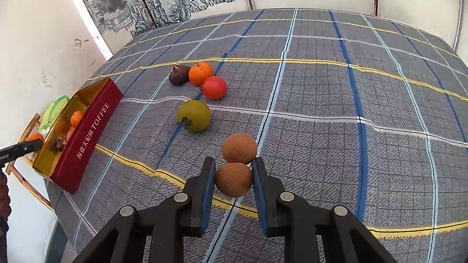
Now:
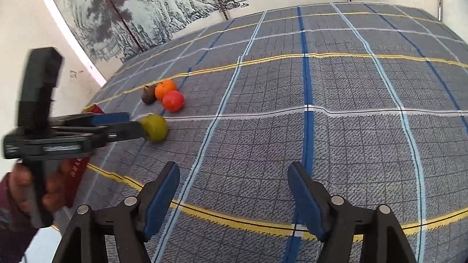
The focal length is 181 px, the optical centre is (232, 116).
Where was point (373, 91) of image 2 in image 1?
[406, 113]
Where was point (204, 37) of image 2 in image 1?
[232, 23]
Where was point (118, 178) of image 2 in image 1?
[148, 170]
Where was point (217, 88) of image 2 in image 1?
[262, 81]
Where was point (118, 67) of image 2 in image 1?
[127, 40]
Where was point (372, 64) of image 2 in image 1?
[404, 87]
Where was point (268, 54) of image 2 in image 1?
[313, 56]
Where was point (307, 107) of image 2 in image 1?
[359, 118]
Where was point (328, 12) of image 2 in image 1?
[360, 24]
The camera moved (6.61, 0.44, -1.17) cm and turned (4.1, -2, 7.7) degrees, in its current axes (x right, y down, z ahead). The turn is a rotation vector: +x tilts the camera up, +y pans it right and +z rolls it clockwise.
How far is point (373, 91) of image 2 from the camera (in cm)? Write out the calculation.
Match in image 1: (406, 113)
Lens distortion: too large to triangulate
Depth by eye ≈ 15.0 cm
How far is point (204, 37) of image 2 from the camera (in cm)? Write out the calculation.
Match in image 1: (232, 23)
Lens distortion: too large to triangulate
Depth by eye ≈ 48.0 cm
